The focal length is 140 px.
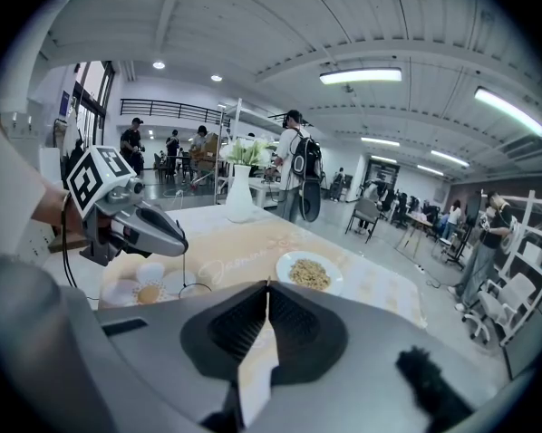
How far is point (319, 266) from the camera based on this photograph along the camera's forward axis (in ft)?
0.98

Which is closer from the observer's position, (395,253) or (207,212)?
(207,212)

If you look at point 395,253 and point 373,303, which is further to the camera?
point 395,253

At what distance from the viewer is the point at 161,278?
20.8cm

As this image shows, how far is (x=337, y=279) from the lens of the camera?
0.27 metres

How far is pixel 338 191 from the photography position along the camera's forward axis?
5.09 m

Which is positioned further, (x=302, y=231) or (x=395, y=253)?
(x=395, y=253)

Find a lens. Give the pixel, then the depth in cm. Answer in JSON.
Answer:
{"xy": [197, 290], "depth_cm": 21.1}

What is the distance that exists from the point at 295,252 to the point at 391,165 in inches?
255.19

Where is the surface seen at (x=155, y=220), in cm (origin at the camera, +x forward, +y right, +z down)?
(15.9, -16.4, 0.7)

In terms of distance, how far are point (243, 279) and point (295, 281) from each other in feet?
0.34

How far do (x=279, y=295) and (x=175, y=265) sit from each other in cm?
26.6

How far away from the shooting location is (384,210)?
4.07 meters

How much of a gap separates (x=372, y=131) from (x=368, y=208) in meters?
3.39

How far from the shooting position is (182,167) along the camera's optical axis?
3.26m

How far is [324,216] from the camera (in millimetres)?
3460

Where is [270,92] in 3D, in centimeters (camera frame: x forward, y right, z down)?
(259.5, -1.5, -300.1)

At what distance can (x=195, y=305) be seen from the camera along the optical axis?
60mm
